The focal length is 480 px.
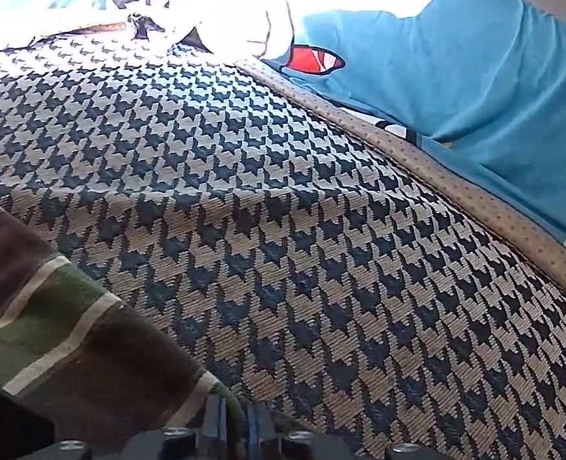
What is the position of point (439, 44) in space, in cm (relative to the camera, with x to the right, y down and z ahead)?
(14.0, -16.6, 39.4)

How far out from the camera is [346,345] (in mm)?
209

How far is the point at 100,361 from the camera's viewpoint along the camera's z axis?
0.158 meters

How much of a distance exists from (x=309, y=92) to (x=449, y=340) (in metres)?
0.282

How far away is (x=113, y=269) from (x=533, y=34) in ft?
1.200

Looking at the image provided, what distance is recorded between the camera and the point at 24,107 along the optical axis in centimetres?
30.2

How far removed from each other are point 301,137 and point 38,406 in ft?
0.913

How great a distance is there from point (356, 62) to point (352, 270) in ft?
0.866

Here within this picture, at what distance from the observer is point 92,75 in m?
0.359

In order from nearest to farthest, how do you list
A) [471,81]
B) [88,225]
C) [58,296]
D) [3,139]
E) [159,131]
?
[58,296] < [88,225] < [3,139] < [159,131] < [471,81]

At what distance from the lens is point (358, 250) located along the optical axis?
0.268m

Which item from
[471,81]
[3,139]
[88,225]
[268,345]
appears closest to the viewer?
[268,345]

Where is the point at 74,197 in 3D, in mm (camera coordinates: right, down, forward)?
(-106, -19, 233)

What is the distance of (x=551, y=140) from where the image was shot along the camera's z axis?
336mm

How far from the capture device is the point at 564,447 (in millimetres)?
187

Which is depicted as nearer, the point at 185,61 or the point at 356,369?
the point at 356,369

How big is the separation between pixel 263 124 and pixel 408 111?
136mm

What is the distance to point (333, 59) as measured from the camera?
448 mm

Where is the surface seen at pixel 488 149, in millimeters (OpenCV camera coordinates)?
(166, -68, 366)

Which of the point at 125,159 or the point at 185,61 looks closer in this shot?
the point at 125,159

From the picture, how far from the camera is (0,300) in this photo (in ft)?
0.540

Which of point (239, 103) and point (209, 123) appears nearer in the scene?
point (209, 123)

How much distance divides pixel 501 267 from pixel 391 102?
189 mm
